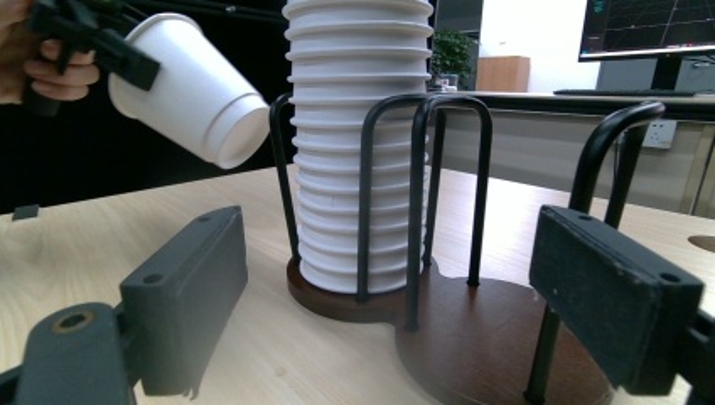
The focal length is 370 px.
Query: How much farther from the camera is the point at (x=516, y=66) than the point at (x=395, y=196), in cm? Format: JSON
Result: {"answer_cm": 371.6}
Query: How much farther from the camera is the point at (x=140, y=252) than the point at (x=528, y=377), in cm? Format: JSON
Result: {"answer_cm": 14.8}
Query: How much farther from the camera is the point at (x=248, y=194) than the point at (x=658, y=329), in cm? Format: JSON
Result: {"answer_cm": 40.5}
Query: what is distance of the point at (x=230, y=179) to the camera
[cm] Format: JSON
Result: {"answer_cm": 54.1}
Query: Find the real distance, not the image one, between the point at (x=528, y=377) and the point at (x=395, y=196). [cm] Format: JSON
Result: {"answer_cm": 10.9}
